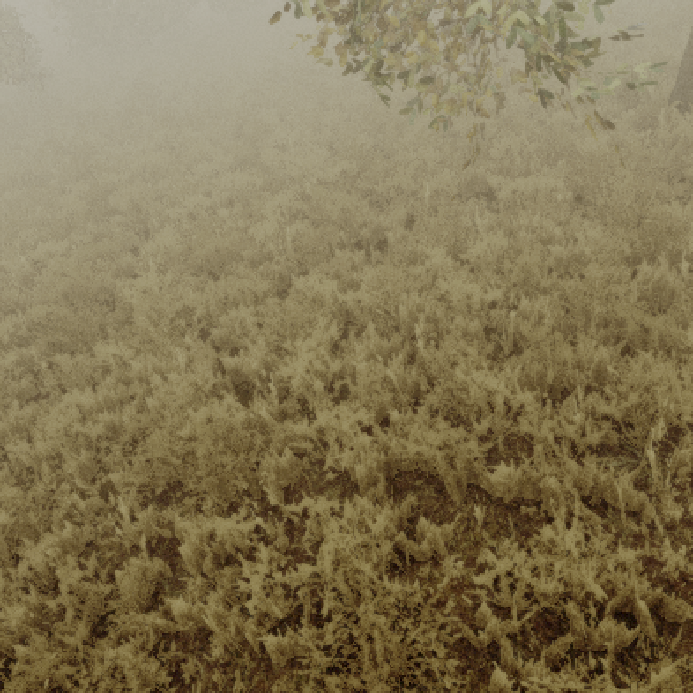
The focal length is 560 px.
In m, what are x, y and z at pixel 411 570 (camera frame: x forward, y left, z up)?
(3.89, -0.44, -1.48)

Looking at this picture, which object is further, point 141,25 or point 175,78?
point 141,25

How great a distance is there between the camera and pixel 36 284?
8146mm

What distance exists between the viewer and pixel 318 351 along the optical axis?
5010mm

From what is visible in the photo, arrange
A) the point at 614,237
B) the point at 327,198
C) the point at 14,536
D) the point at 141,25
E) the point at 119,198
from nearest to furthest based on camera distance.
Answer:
1. the point at 14,536
2. the point at 614,237
3. the point at 327,198
4. the point at 119,198
5. the point at 141,25

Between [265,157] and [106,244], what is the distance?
2.88 meters

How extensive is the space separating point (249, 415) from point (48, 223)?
267 inches

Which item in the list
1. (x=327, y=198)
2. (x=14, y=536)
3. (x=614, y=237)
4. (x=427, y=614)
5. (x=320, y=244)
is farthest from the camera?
(x=327, y=198)

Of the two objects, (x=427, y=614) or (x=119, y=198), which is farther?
(x=119, y=198)

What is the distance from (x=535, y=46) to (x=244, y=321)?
12.7 ft

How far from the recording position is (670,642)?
10.8 ft

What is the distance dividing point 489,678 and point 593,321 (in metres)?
3.02

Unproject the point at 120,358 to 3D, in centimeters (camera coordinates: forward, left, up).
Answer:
(618, 245, -11)

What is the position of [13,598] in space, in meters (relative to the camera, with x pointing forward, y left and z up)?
(4.02, 2.28, -1.71)

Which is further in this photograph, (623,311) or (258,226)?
(258,226)

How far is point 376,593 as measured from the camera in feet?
12.4

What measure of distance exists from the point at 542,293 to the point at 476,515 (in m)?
2.81

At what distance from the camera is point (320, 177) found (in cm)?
833

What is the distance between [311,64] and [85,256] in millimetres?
9549

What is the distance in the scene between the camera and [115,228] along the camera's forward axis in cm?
827

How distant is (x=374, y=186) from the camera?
297 inches

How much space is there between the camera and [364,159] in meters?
8.38

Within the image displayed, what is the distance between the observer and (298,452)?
4.82 m
